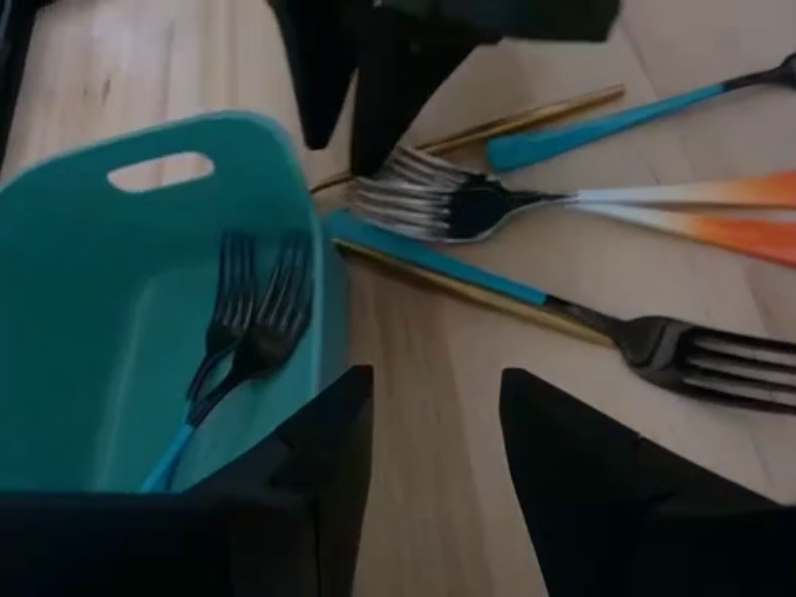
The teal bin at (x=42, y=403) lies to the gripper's left.
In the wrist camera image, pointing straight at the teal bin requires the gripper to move down.
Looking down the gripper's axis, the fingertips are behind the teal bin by 94 millimetres.
